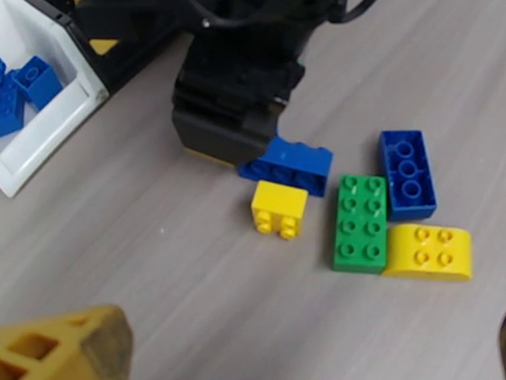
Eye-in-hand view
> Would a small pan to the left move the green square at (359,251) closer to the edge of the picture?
yes
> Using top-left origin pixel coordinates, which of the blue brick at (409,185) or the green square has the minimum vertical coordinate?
the blue brick
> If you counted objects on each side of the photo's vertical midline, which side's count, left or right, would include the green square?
right
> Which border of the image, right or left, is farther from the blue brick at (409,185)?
left
